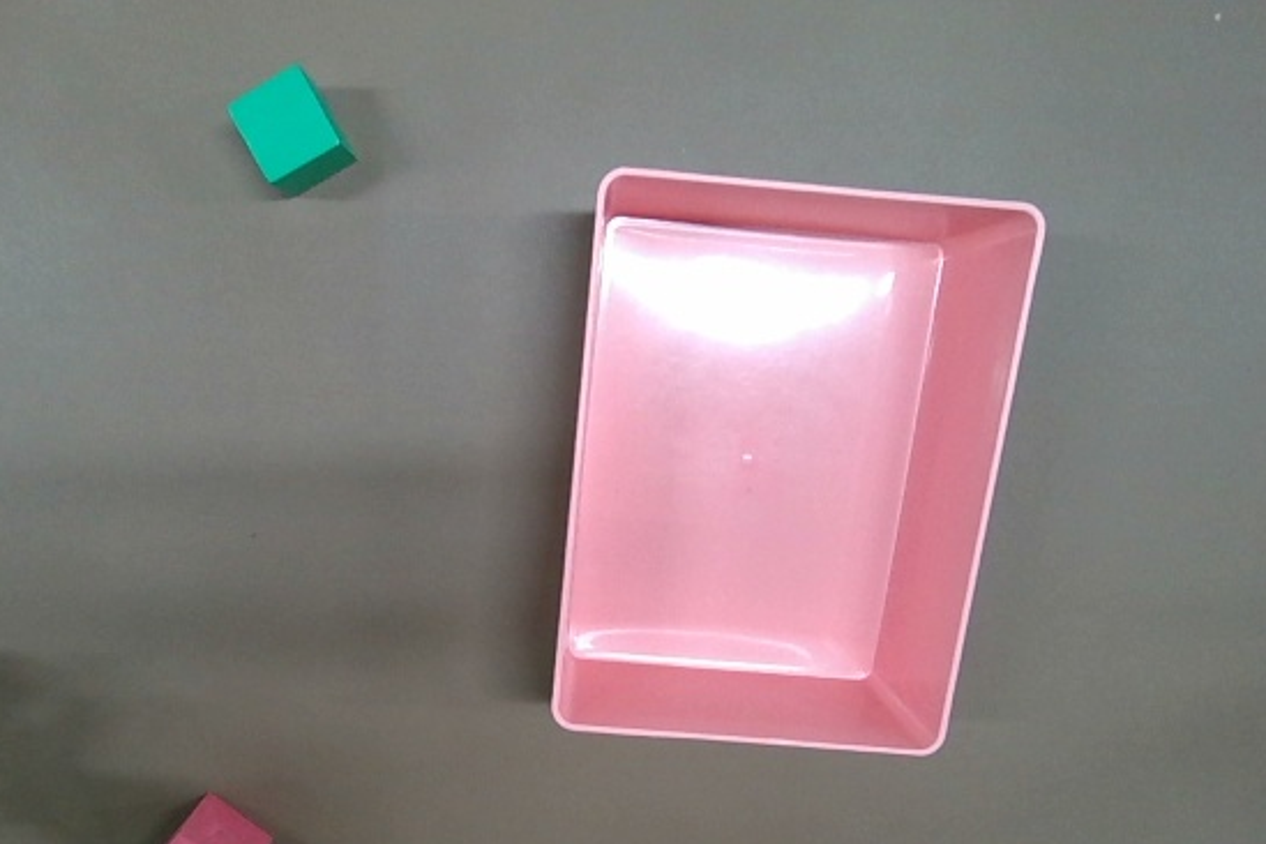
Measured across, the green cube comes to 5.1cm.
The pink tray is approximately 25.4cm in width.
